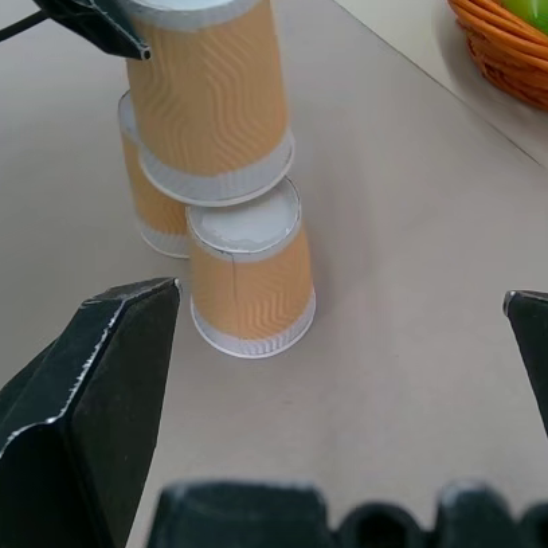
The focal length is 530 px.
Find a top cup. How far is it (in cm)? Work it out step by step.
Location: (207, 96)
Edges: (131, 85), (278, 61)
Size in pixels = √((278 - 131)² + (85 - 61)²) = 149 px
Real size ≈ 5.4 cm
Distance from the camera = focal length · real size / size in pixels = 530 · 5.4 / 149 = 19.2 cm
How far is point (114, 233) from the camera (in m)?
0.324
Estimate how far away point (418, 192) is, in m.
0.356
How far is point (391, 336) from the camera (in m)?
0.296
